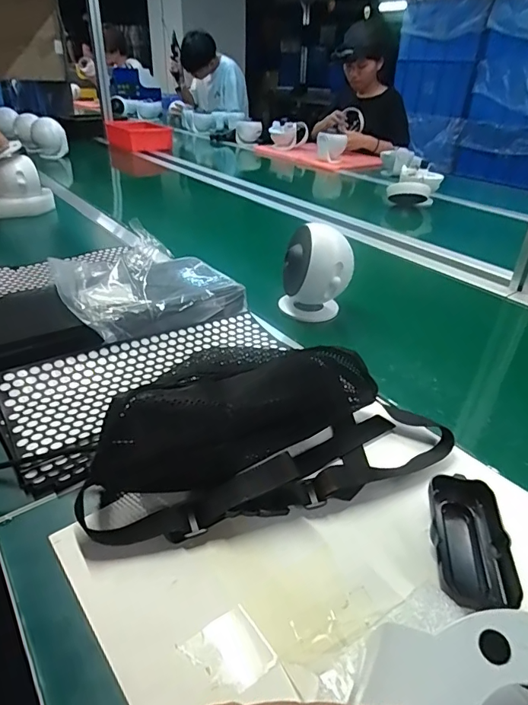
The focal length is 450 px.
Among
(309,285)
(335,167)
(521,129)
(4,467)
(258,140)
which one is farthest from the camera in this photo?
(521,129)

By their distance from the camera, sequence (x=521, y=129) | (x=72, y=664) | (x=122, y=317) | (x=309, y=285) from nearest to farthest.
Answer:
(x=72, y=664), (x=122, y=317), (x=309, y=285), (x=521, y=129)

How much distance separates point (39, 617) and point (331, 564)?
0.674 ft

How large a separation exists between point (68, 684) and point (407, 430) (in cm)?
35.0

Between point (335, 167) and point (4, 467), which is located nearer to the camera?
point (4, 467)

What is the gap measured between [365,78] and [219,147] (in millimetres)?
743

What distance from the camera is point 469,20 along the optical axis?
7.416 ft

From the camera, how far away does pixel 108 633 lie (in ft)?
0.974

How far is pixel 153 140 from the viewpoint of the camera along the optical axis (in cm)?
182.6

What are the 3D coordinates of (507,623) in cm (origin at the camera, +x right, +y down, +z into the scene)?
(9.0, 10.1, 16.8)

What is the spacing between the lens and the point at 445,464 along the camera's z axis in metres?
0.420

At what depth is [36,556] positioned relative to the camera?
13.44 inches

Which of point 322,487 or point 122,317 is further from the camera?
point 122,317

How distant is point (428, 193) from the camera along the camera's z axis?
48.63 inches

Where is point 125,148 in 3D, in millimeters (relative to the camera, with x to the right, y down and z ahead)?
(-566, -833, 1842)

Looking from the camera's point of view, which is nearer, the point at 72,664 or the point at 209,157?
the point at 72,664

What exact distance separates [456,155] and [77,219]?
2.212 meters

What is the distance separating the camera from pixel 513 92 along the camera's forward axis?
2.250 meters

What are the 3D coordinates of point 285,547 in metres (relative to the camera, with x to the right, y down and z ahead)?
(0.017, 0.151, 0.350)

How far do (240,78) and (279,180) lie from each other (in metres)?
0.930

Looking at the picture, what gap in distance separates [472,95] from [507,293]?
6.947 ft

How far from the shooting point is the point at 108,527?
1.177ft

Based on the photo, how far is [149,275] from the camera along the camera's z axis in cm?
60.8
